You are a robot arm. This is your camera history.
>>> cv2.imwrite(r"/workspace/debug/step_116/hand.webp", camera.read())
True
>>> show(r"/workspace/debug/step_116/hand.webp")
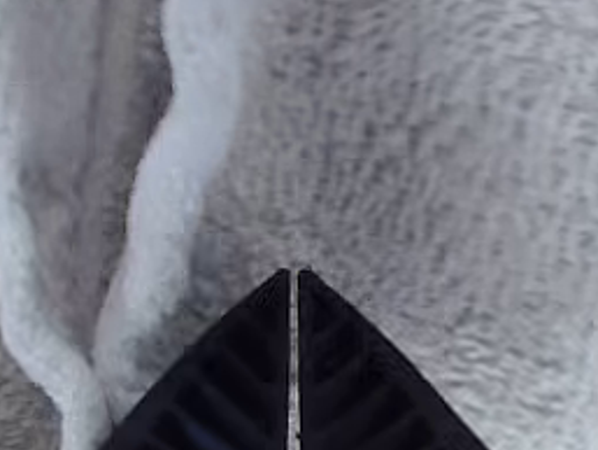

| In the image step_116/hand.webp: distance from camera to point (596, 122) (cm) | 15.6 |
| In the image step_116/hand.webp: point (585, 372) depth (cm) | 16.0 |
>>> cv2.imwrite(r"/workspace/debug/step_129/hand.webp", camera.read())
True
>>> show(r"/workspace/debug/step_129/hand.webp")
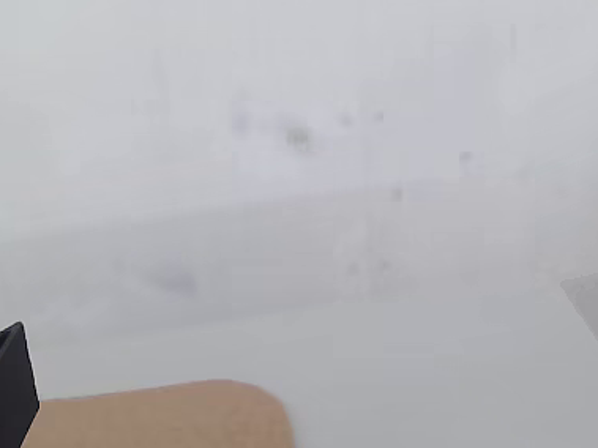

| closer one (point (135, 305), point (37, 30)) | point (37, 30) |
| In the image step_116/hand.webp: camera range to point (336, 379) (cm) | 13.1 |
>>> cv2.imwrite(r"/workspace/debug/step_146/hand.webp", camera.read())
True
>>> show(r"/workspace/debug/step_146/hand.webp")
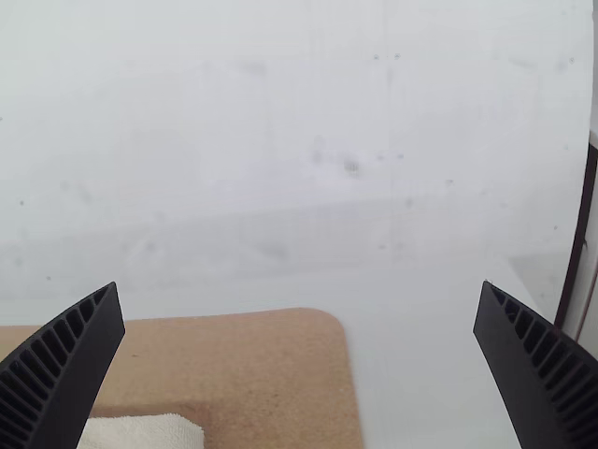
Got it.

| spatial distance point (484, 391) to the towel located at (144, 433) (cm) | 24.1 |
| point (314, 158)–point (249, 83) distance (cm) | 14.6 |
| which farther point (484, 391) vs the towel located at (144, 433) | point (484, 391) |
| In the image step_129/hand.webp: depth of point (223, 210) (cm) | 78.9 |
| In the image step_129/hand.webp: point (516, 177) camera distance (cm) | 80.2 |
